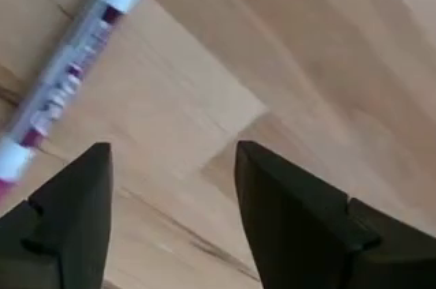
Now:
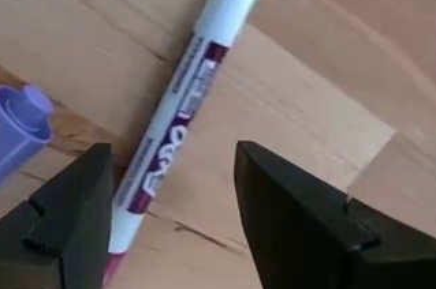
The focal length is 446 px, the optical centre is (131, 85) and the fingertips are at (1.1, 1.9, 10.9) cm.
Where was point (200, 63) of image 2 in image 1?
[96, 22]
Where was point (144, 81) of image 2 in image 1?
[45, 30]
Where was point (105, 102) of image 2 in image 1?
[9, 45]
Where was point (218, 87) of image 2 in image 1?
[112, 46]
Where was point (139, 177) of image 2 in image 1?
[28, 114]
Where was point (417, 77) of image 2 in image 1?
[290, 64]
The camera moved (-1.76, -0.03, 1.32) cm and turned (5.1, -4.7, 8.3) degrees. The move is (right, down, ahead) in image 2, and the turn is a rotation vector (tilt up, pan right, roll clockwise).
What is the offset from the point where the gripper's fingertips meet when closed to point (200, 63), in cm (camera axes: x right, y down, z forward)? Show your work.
Same point in image 1: (96, 22)
Lens distortion: small
With the camera's turn undone = (96, 22) rotated by (-5.1, 4.7, -8.3) degrees = (127, 65)
Parallax in x = 127 - 200 = -73 px
Pixels from centre = 127 - 131 = -4 px
Depth = (focal length * move right - pixels from centre * move ahead) / parallax = (446 * (-1.76) - (-4) * 1.32) / (-73) = (-784.96 - (-5.28)) / (-73) = -779.68 / (-73) = 10.7 cm
Right of the camera = (x - centre x) * depth / focal length = (200 - 131) * 10.7 / 446 = 1.7 cm
Down from the camera = (y - centre y) * depth / focal length = (63 - 85) * 10.7 / 446 = -0.5 cm
From the fingertips = (right, down, depth) - fingertips = (1.7, -0.5, 10.7) - (1.1, 1.9, 10.9) = (0.6, -2.4, -0.2) cm
Is that point where the fingertips would close? no
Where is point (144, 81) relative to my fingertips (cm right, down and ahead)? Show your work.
Same point in image 1: (45, 30)
Lens distortion: small
With the camera's turn undone = (45, 30) rotated by (-5.1, 4.7, -8.3) degrees = (79, 80)
Parallax in x = 79 - 144 = -65 px
Pixels from centre = 79 - 131 = -52 px
Depth = (focal length * move right - pixels from centre * move ahead) / parallax = (446 * (-1.76) - (-52) * 1.32) / (-65) = (-784.96 - (-68.64)) / (-65) = -716.32 / (-65) = 11.0 cm
Right of the camera = (x - centre x) * depth / focal length = (144 - 131) * 11.0 / 446 = 0.3 cm
Down from the camera = (y - centre y) * depth / focal length = (81 - 85) * 11.0 / 446 = -0.1 cm
From the fingertips = (right, down, depth) - fingertips = (0.3, -0.1, 11.0) - (1.1, 1.9, 10.9) = (-0.8, -2.0, 0.1) cm
Is that point where the fingertips would close? maybe
